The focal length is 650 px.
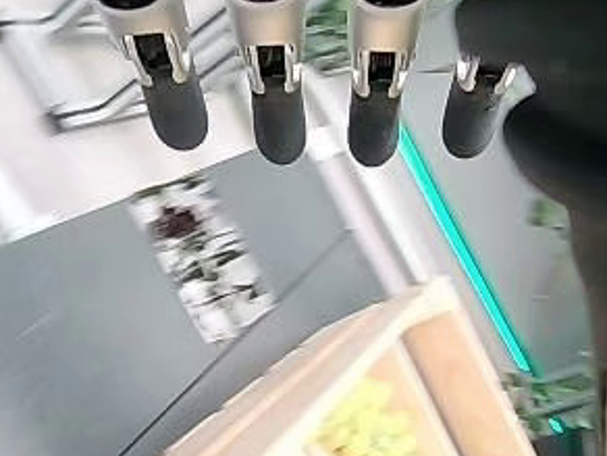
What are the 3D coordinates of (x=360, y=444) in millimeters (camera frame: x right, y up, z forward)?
(47, -180, 519)

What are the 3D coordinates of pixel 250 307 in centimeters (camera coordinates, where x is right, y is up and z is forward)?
(-4.3, -6.5, 53.1)

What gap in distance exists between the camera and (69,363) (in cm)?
39.6

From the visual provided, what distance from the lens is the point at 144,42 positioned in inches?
5.93

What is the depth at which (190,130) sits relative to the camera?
18.0cm

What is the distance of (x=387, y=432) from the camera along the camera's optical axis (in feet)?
1.78

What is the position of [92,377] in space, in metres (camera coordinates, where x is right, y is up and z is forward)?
(-0.128, -0.092, 0.401)

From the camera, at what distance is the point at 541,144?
0.07m

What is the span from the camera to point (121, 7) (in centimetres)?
13.6

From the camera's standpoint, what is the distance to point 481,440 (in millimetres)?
589

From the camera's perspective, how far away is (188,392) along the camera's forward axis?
1.454 feet

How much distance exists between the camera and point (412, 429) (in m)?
0.58

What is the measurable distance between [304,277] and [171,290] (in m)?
0.15
